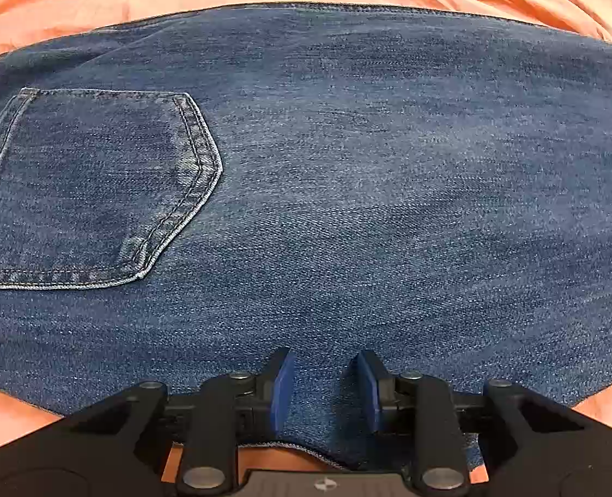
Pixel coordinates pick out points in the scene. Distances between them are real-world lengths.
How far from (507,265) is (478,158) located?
0.06 meters

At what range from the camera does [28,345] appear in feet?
0.43

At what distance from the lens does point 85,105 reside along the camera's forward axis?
187mm

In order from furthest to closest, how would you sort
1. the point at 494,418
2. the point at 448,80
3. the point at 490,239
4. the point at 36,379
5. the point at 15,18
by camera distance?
the point at 15,18 → the point at 448,80 → the point at 490,239 → the point at 36,379 → the point at 494,418

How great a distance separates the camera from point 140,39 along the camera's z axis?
0.699 feet

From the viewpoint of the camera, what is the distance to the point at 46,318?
13.8 cm

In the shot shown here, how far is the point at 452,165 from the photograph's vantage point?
0.576 feet

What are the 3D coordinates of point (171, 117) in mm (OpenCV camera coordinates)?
(-65, -64, 184)

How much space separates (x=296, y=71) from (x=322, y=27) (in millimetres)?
45

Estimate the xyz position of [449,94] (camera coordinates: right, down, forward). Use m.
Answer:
(0.077, -0.085, 0.202)

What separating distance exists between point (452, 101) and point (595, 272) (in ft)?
0.38

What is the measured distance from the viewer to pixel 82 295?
0.474 feet

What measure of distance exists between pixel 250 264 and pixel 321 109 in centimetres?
8.8

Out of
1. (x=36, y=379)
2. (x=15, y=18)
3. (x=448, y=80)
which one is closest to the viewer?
(x=36, y=379)

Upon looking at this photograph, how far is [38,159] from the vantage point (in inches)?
6.72

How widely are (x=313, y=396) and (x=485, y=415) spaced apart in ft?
0.20

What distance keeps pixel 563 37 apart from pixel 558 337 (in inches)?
9.00

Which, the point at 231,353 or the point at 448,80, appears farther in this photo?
the point at 448,80

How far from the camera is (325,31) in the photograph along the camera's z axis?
0.721 ft

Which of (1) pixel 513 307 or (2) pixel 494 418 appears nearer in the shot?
(2) pixel 494 418

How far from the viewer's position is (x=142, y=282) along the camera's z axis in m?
0.15

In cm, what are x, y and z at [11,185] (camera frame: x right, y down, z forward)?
(-14.8, -3.3, 16.5)

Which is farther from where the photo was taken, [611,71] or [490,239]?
[611,71]
